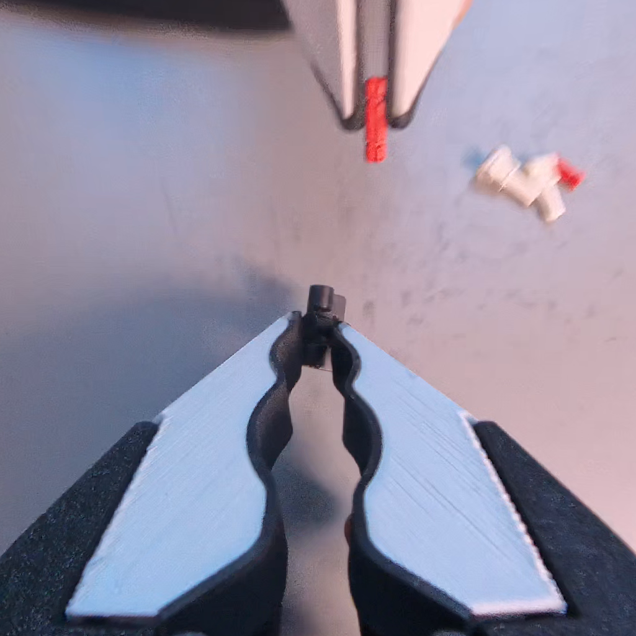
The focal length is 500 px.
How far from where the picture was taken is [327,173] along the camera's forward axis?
0.192 metres

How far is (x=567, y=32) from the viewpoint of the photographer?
0.218 metres

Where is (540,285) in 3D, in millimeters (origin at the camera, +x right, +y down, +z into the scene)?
(80, -9, 180)

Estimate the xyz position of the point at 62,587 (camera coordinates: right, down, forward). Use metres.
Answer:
(-0.034, 0.036, 0.063)

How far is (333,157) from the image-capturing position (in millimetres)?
195

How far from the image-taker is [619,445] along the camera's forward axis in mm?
161

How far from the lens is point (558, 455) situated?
159mm

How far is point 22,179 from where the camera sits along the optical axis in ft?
0.613

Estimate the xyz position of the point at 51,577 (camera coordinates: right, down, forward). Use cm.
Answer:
(-3.6, 3.5, 6.4)

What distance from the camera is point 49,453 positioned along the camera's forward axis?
0.154 m

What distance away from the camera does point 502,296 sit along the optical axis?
17.8cm

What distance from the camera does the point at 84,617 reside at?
0.195 ft
